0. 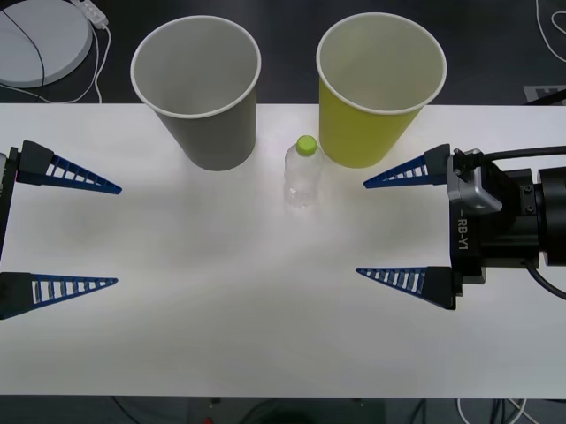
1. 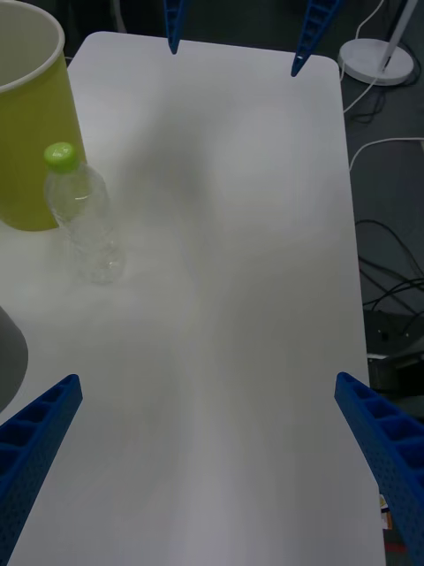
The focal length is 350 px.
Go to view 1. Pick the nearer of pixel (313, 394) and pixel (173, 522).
Pixel (173, 522)
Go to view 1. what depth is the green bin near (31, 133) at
39.6 centimeters
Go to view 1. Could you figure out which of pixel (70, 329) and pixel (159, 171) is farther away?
Pixel (159, 171)
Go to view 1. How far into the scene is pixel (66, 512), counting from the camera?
36.1 centimeters
